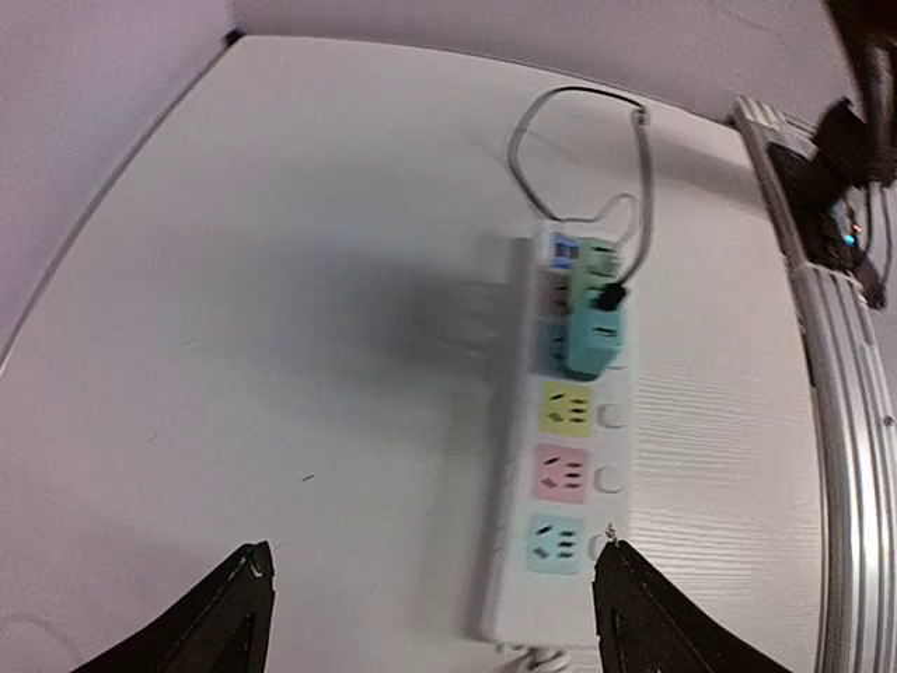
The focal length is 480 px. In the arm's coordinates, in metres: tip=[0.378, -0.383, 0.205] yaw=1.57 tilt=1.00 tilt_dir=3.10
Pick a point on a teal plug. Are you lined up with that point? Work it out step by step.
Teal plug: at (596, 341)
Where the gripper would land if lowered straight down: (417, 587)
Offset right in the image ~ 0.099 m
Offset up in the image ~ 0.128 m
Image right, in the arm's axes = (cos(yaw), sin(yaw)) = (cos(1.57), sin(1.57)) = (0.001, 1.000)
Image up, in the arm's axes = (-sin(yaw), cos(yaw)) = (-1.000, 0.001)
Move = offset right * image right + offset up * image up = 0.099 * (0.001, 1.000) + 0.128 * (-1.000, 0.001) = (-0.128, 0.099) m
Goal = tip + move = (0.378, -0.383) + (-0.128, 0.099) = (0.250, -0.284) m
Distance to move = sqrt((-0.128)**2 + 0.099**2) = 0.162 m
Lined up (within 0.02 m)? 0.162 >= 0.02, so no
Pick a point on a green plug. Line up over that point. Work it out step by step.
Green plug: at (603, 261)
Where the gripper would land if lowered straight down: (417, 587)
Offset right in the image ~ 0.112 m
Offset up in the image ~ 0.182 m
Image right, in the arm's axes = (cos(yaw), sin(yaw)) = (cos(1.57), sin(1.57)) = (0.001, 1.000)
Image up, in the arm's axes = (-sin(yaw), cos(yaw)) = (-1.000, 0.001)
Move = offset right * image right + offset up * image up = 0.112 * (0.001, 1.000) + 0.182 * (-1.000, 0.001) = (-0.182, 0.112) m
Goal = tip + move = (0.378, -0.383) + (-0.182, 0.112) = (0.196, -0.271) m
Distance to move = sqrt((-0.182)**2 + 0.112**2) = 0.214 m
Lined up before moving (within 0.02 m)? 0.214 >= 0.02, so no
